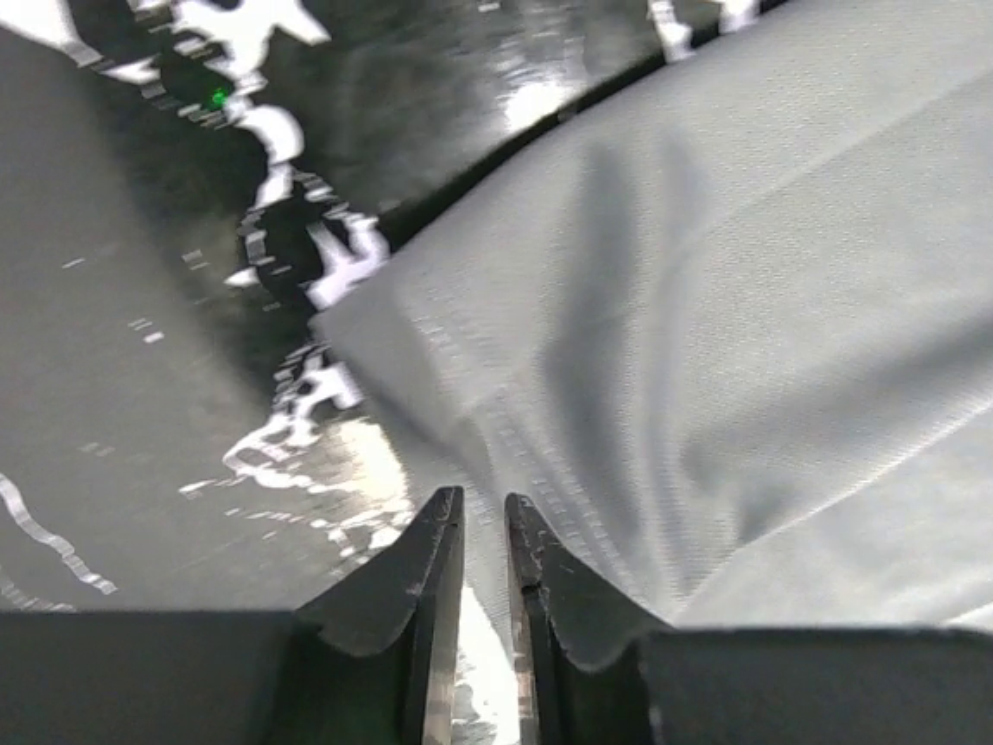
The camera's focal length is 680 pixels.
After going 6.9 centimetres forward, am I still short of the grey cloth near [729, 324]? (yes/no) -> no
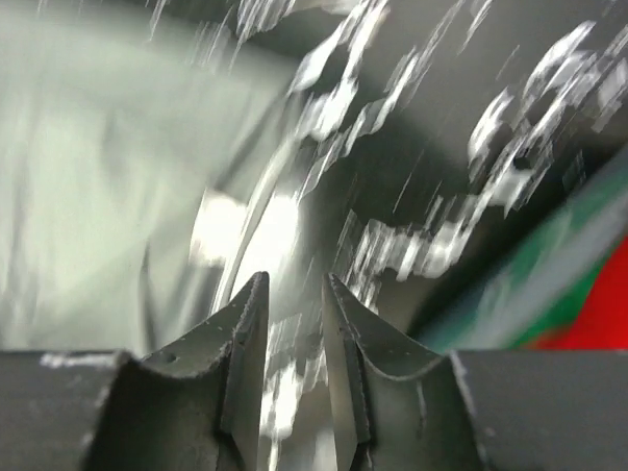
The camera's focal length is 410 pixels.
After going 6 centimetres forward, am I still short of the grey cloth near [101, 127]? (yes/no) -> yes
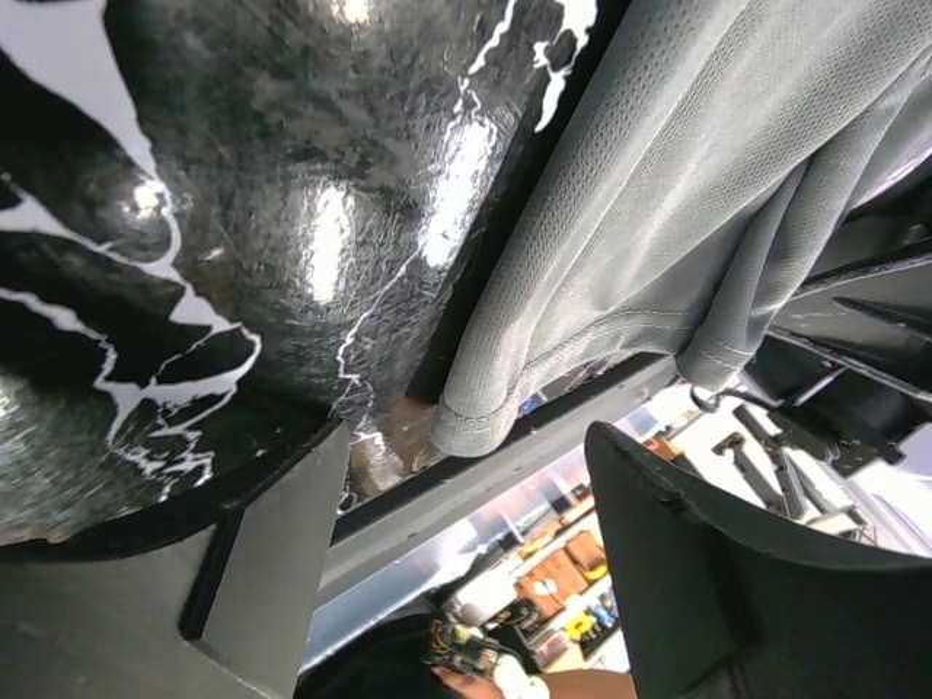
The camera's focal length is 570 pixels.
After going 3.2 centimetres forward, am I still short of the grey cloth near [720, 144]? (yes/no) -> yes
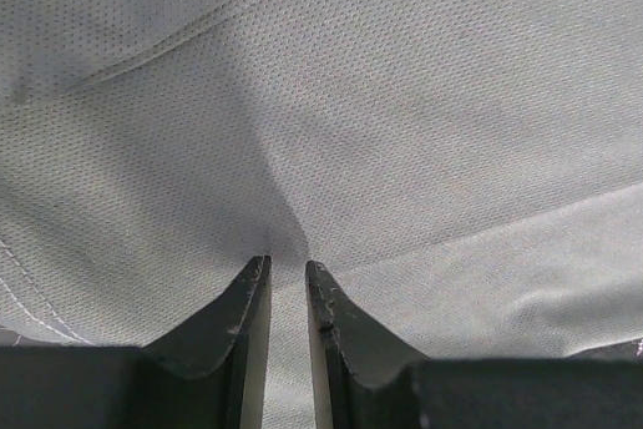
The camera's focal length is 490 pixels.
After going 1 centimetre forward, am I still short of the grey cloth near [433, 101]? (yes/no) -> yes
